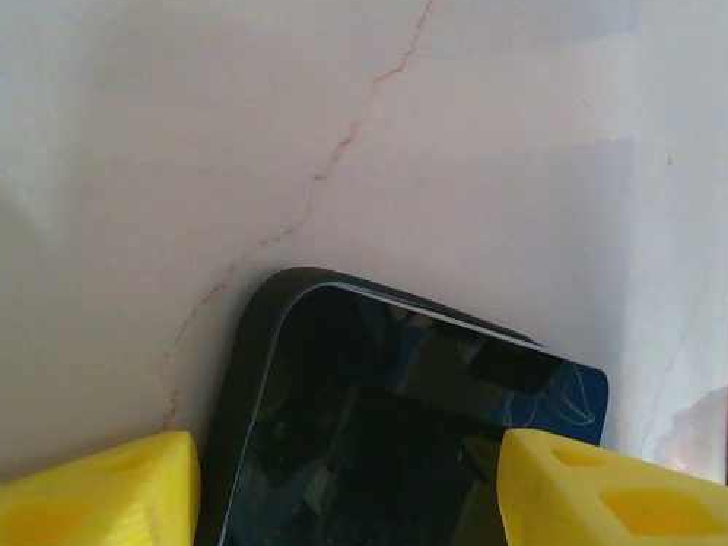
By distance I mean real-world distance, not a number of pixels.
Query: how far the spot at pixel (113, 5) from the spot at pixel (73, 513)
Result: I get 70 millimetres.
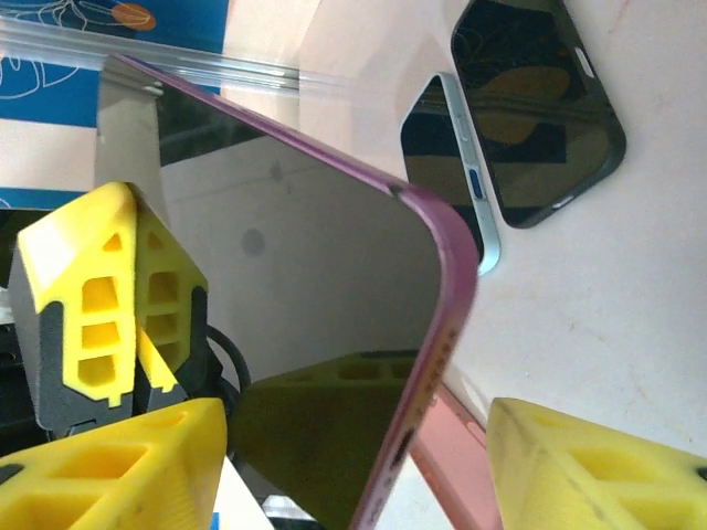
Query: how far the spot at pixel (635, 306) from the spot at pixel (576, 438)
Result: I get 133 millimetres.
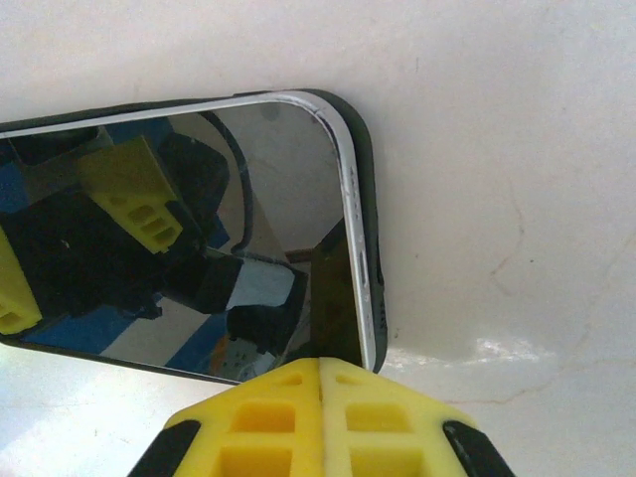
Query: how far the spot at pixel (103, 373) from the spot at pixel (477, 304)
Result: I get 119 millimetres.
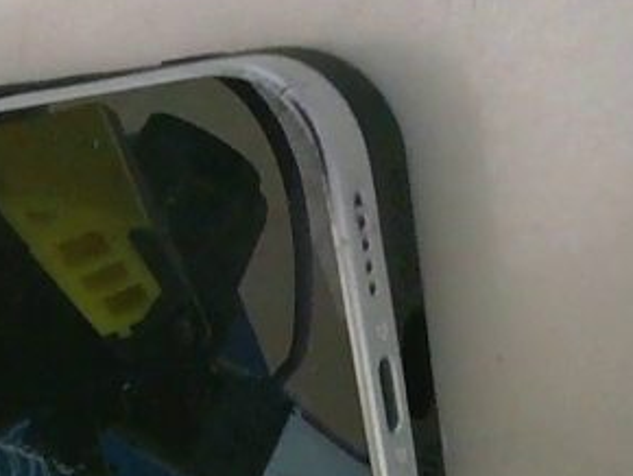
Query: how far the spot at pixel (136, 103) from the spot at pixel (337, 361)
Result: I get 36 millimetres.
